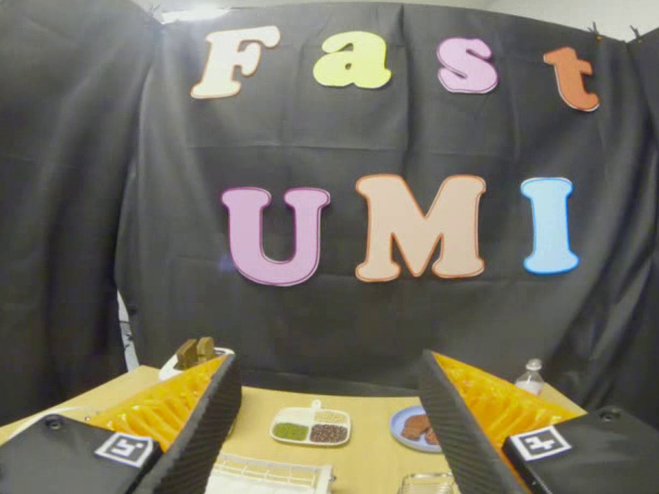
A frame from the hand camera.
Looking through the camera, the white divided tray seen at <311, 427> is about 64.8 cm away.
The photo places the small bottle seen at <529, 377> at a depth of 57.8 cm.
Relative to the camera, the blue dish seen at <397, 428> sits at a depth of 63.6 cm.
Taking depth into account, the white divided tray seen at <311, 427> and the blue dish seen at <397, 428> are 17.7 cm apart.
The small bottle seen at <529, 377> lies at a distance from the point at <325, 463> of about 42.8 cm.
